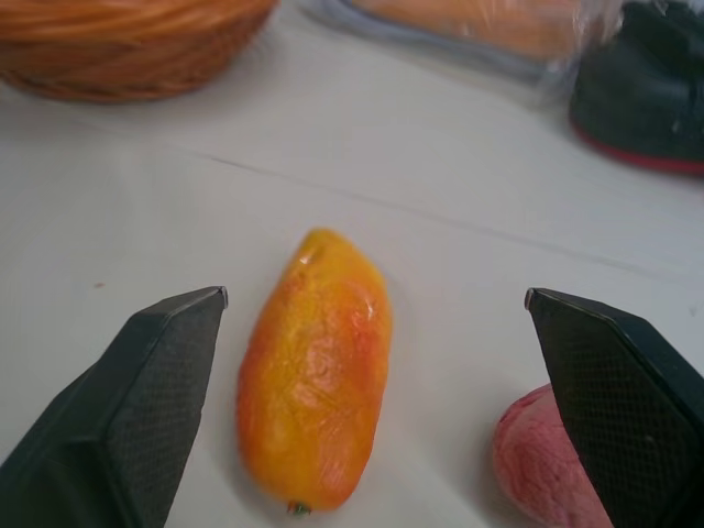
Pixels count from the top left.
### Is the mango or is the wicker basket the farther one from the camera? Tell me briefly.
the wicker basket

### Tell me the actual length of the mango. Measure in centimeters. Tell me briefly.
My estimate is 10.6 centimetres.

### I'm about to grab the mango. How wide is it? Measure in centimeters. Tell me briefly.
Just about 5.2 centimetres.

